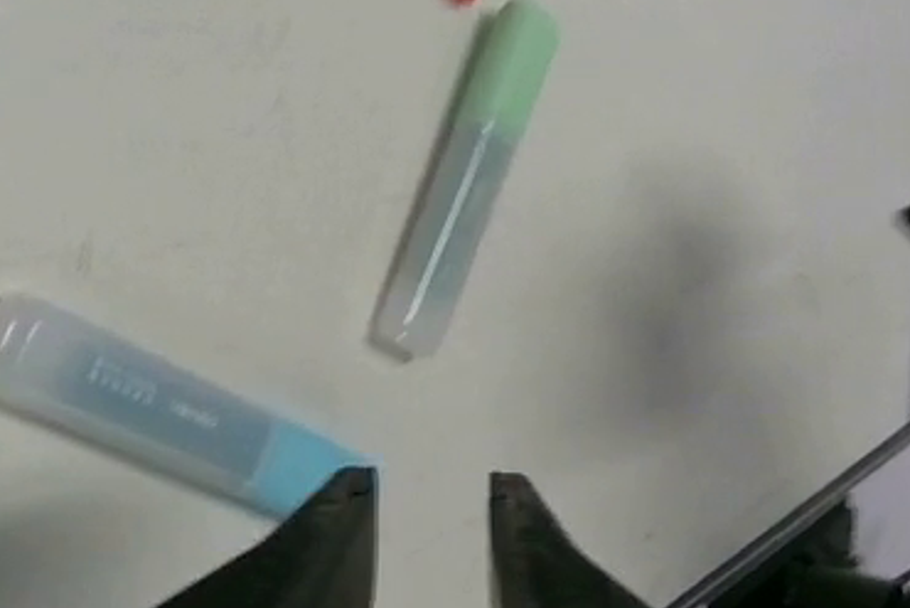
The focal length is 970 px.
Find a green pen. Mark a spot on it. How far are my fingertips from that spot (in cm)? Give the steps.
Where the fingertips would meet: at (429, 492), depth ≈ 14.9 cm
Green pen: at (517, 52), depth ≈ 30.3 cm
Forward = object depth − fingertip depth = 30.3 − 14.9 = 15.4 cm
Right of the fingertips ≈ 2.2 cm
Down from the fingertips ≈ -12.0 cm
Total distance = √(forward² + right² + down²) = √(15.4² + 2.2² + (-12.0)²) = 19.6 cm
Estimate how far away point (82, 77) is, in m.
0.216
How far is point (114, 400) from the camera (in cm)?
22.4
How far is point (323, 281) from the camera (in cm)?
27.8
